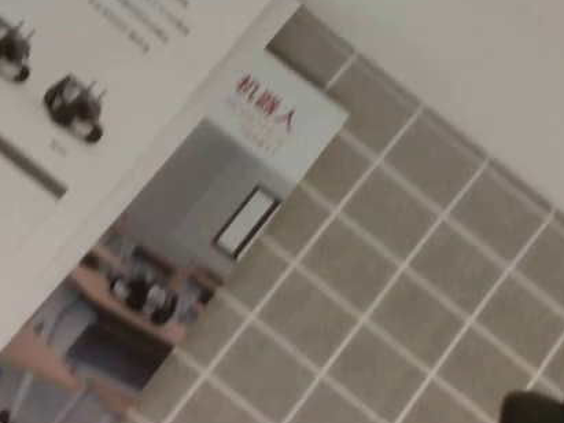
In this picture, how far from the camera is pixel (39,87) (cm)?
The distance between the camera and pixel (39,87) comes out to 40.5cm.
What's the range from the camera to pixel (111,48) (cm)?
Pixel (111,48) appears at a camera distance of 42.2cm.
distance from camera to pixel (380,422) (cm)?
Relative to the camera, pixel (380,422) sits at a depth of 45.4cm.
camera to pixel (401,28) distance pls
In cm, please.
Pixel (401,28) appears at a camera distance of 44.9cm.
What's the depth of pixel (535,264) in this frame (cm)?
Pixel (535,264) lies at roughly 50.1cm from the camera.
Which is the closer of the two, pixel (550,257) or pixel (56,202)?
For pixel (550,257) versus pixel (56,202), closer to the camera is pixel (56,202).
